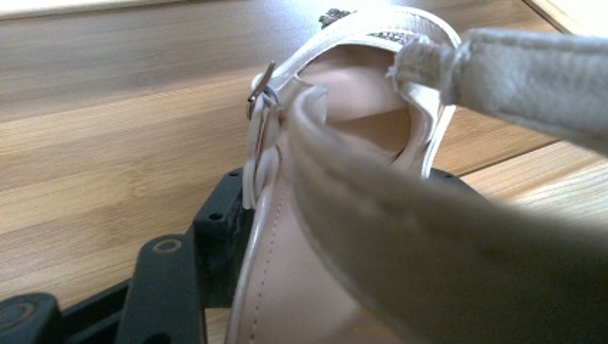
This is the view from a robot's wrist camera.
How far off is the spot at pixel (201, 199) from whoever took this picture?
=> 14.2 centimetres
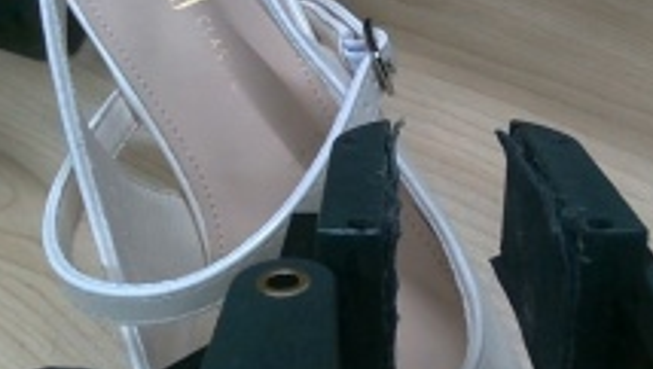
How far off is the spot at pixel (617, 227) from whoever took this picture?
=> 7.2 centimetres
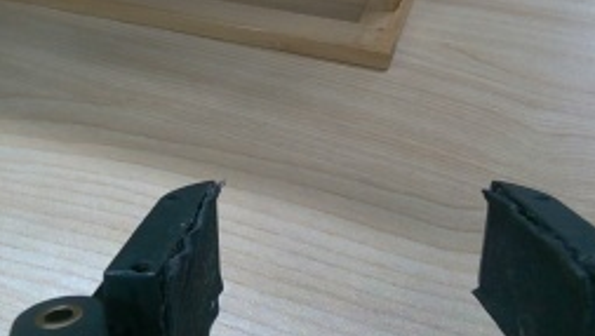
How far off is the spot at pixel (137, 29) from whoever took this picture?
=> 26.1 centimetres
